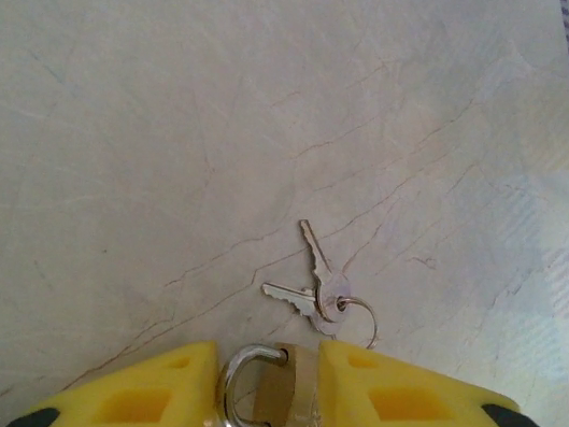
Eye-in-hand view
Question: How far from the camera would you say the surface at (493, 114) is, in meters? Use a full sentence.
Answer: In camera coordinates, the surface at (493, 114) has a depth of 0.22 m.

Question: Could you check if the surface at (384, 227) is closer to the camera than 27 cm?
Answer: Yes

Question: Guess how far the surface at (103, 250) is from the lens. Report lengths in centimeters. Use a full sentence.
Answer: Along the camera's viewing axis, the surface at (103, 250) is 8 cm out.

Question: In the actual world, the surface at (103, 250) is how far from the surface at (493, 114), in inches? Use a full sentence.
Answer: As the crow flies, the surface at (103, 250) to the surface at (493, 114) is 8 in.

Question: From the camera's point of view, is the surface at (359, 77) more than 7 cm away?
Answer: Yes

